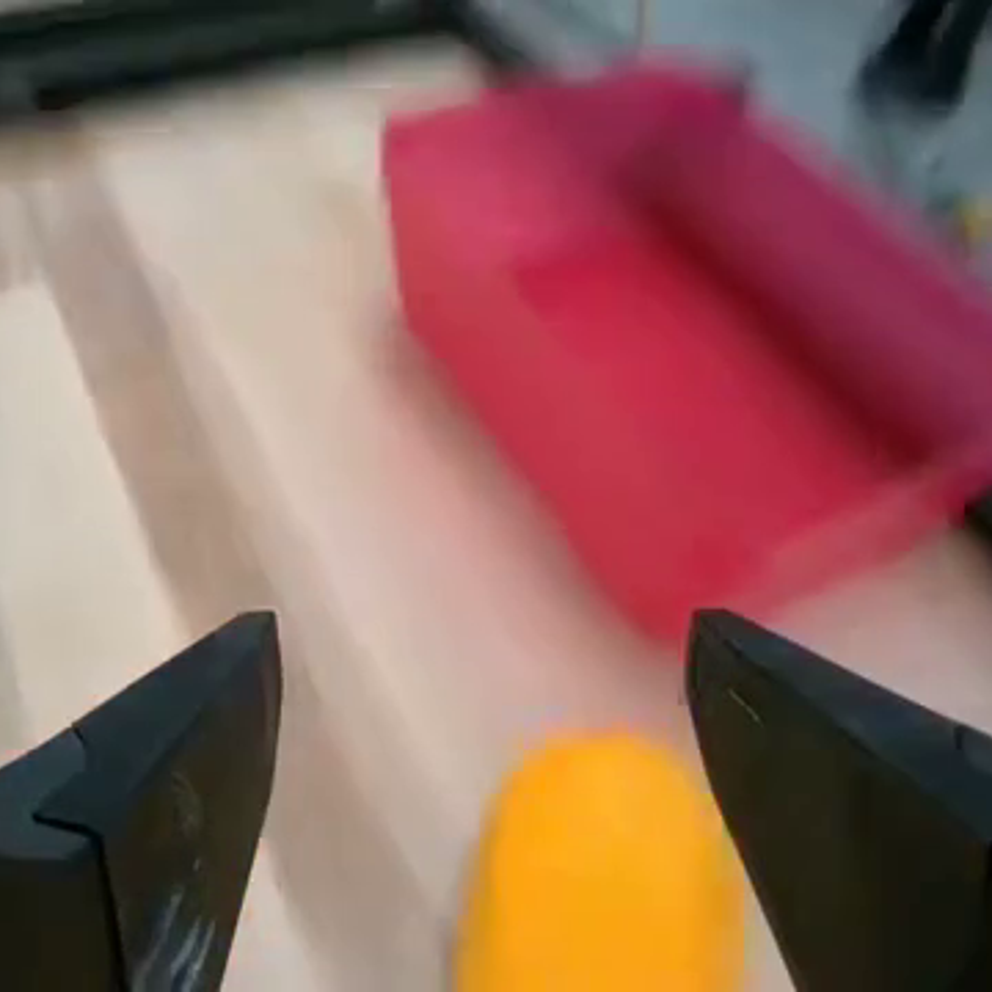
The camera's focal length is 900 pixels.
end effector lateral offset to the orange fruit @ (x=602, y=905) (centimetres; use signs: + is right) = +2.6
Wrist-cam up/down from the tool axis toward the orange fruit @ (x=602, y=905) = down
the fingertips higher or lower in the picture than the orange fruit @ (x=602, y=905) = higher
